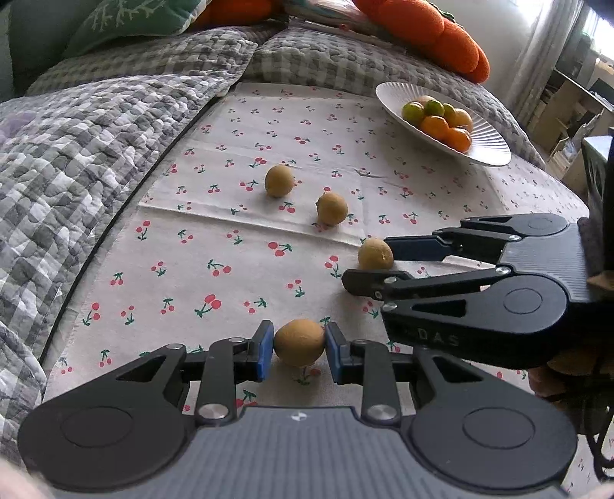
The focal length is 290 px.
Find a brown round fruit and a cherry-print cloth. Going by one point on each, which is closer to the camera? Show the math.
Brown round fruit: at (299, 340), depth ≈ 13.8 cm
Cherry-print cloth: at (212, 257), depth ≈ 20.0 cm
Compare the depths: 13.8 < 20.0
Answer: brown round fruit
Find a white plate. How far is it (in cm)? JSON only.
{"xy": [489, 149], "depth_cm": 31.7}
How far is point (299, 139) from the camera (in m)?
0.301
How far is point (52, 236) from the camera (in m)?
0.149
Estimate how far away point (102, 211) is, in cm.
18.4
